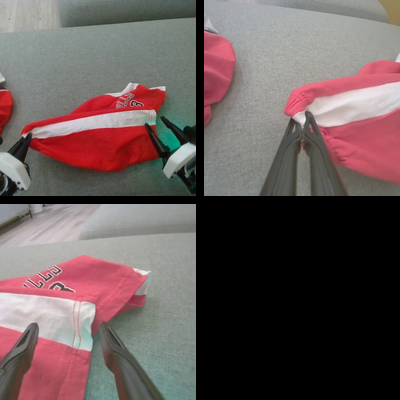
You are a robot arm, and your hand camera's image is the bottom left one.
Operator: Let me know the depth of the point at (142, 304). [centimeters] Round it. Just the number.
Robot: 17
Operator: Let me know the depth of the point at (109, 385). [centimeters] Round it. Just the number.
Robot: 12
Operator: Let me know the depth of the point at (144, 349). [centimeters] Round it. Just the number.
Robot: 14
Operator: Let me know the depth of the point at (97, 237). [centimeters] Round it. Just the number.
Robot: 56
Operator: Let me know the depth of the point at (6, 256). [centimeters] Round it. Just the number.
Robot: 35
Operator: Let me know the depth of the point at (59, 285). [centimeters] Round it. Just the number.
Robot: 16
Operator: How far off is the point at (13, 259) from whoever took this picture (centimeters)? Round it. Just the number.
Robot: 32
